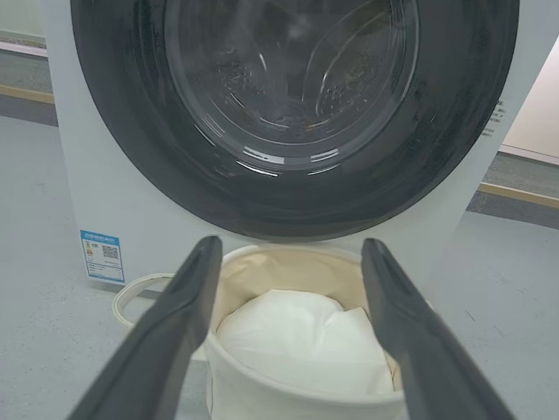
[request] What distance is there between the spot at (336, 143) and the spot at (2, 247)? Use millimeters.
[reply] 745 mm
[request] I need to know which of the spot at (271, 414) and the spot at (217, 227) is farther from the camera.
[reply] the spot at (217, 227)
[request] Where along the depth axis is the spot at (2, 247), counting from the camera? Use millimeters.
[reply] 770 mm
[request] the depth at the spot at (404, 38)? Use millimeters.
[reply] 390 mm
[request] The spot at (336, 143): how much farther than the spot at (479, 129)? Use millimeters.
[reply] 80 mm
